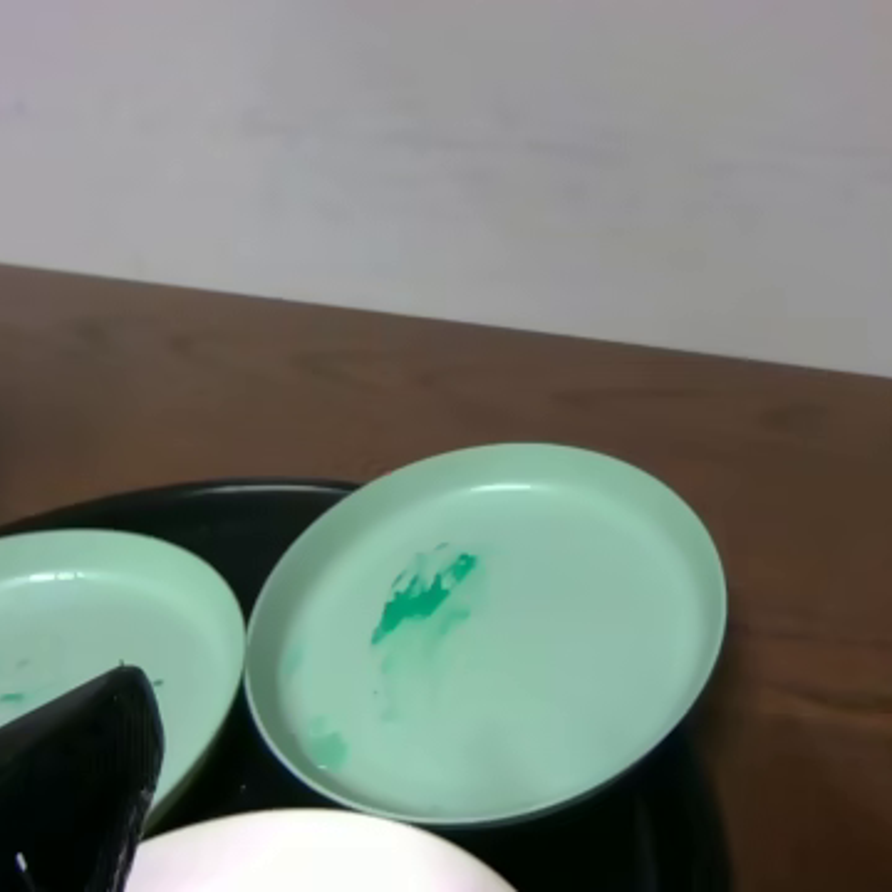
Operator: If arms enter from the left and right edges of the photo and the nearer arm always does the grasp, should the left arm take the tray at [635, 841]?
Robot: no
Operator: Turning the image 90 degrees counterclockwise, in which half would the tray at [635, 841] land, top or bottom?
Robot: top
